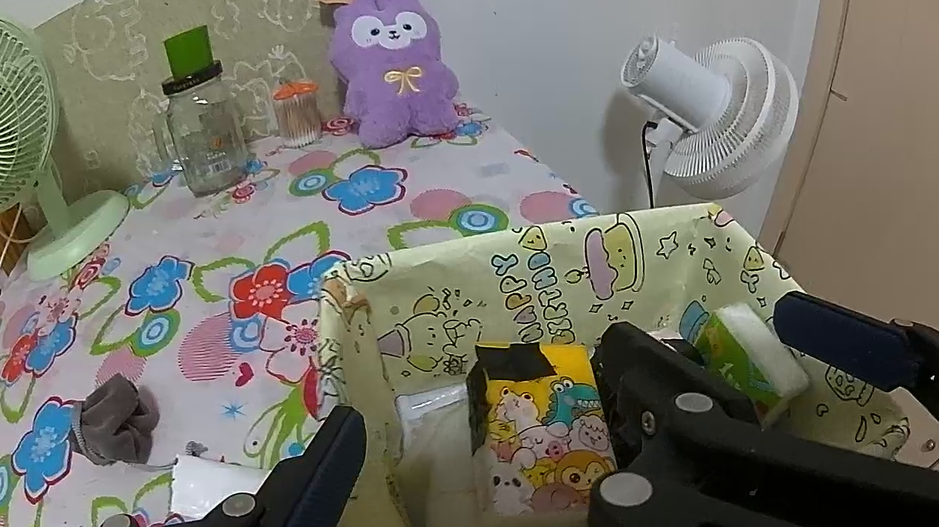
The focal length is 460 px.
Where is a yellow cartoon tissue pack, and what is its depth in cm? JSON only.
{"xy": [542, 436], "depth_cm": 16.1}
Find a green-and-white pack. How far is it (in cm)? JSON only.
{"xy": [747, 360], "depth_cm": 17.3}
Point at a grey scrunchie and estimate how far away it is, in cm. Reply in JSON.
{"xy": [118, 421], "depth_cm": 19.1}
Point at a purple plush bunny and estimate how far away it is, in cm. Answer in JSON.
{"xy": [396, 68], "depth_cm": 47.3}
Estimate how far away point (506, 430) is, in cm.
16.0
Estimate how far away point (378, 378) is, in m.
0.199
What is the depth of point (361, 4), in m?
0.479
